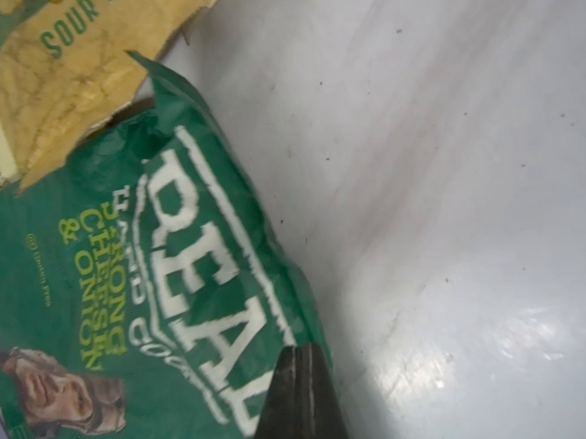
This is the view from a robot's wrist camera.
Is the gripper going to be short of the green bag at pixel (129, 301) even after moving 5 cm in the direction it points? Answer yes or no. -> No.
Relative to my fingertips, how far to the side is the green bag at pixel (129, 301) in centimeters? -> Left by 7.9 cm.
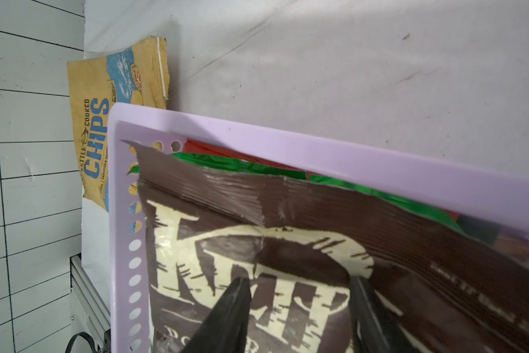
Is the gripper going to be short of the tan CHIPS bag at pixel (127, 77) even after moving 50 cm in the direction it points? Answer yes or no. -> No.
Relative to my fingertips, how far to the side is the tan CHIPS bag in centimeters? -> Left by 20.6 cm.
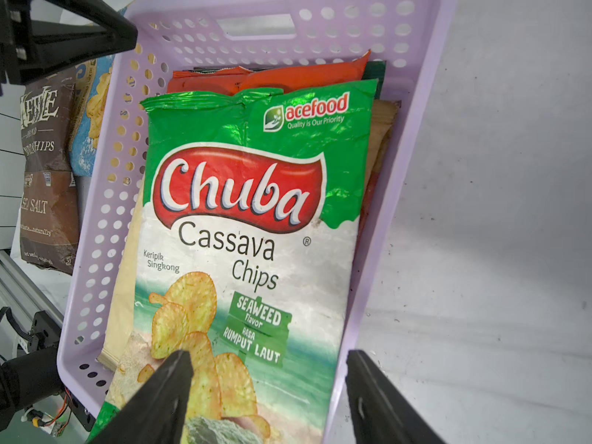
Is the gripper going to be short of the green bag at pixel (256, 159) even after moving 27 cm in the direction it points? Answer yes or no. -> No.
Relative to my fingertips, how far to the side is the lilac basket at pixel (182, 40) in centimeters? -> Left by 8.4 cm.
